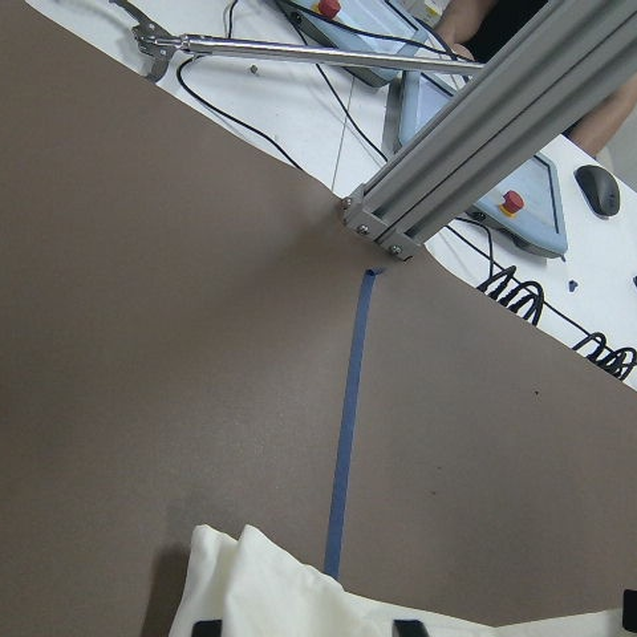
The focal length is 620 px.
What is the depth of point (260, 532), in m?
0.30
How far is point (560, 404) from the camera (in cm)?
54.2
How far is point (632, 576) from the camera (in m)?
0.48
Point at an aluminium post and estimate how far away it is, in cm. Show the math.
Position in the image: (478, 121)
Endpoints: (482, 70), (544, 145)
Size in the image = √((544 − 482)² + (145 − 70)²) = 97 px
Physical size ≈ 6.5 cm
Depth = focal length × physical size / size in the image = 620 × 6.5 / 97 = 41.5 cm
